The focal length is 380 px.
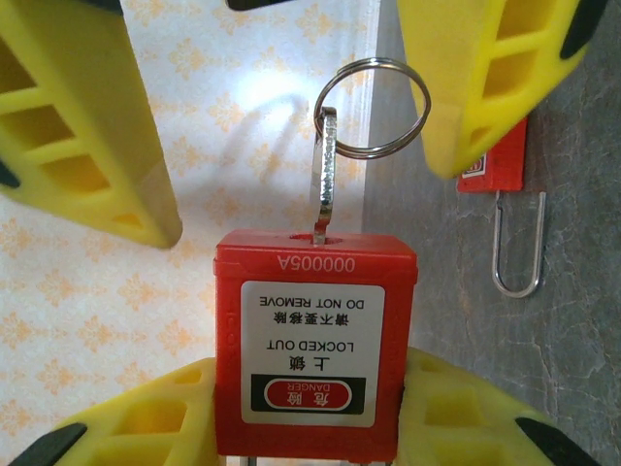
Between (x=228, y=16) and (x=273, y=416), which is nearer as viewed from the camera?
(x=273, y=416)

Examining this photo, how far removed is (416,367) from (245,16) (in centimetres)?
61.0

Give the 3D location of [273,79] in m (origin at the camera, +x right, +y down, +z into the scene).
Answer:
(-0.049, -0.234, 0.576)

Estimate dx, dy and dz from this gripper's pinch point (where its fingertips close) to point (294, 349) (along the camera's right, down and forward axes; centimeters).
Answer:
(-0.3, -1.3, -2.1)

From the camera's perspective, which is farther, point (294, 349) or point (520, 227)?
point (520, 227)

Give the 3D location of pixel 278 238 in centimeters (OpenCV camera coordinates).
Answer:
(-0.6, 0.1, 7.9)

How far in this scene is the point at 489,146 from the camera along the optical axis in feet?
0.293

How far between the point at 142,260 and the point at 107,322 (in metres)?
0.115

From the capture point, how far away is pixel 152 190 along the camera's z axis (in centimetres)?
9.0

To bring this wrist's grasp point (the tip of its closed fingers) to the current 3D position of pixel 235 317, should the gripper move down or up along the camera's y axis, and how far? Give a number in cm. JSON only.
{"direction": "up", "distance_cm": 1.9}

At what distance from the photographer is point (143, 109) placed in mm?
94

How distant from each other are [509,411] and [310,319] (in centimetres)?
3.7

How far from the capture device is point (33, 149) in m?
0.069

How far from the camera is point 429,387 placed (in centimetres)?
7.2

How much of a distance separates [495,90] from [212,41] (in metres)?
0.577

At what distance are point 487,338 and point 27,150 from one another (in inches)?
9.65

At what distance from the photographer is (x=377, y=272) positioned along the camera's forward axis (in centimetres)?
7.0

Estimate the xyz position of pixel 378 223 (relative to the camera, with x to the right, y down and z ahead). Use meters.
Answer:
(0.095, -0.013, 0.497)

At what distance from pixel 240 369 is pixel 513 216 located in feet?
0.646

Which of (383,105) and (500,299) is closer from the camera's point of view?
(500,299)

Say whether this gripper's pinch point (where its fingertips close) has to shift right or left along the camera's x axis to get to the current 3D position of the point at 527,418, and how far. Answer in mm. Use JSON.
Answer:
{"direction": "right", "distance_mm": 35}

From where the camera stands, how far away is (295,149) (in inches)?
23.14

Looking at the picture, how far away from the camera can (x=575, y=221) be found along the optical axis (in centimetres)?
17.1

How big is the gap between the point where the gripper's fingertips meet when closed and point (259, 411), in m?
0.022

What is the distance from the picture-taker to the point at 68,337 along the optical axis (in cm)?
59.4

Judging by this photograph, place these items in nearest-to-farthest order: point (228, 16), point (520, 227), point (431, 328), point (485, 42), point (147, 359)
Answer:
point (485, 42)
point (520, 227)
point (431, 328)
point (228, 16)
point (147, 359)

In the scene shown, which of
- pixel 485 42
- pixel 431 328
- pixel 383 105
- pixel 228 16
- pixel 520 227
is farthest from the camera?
pixel 228 16
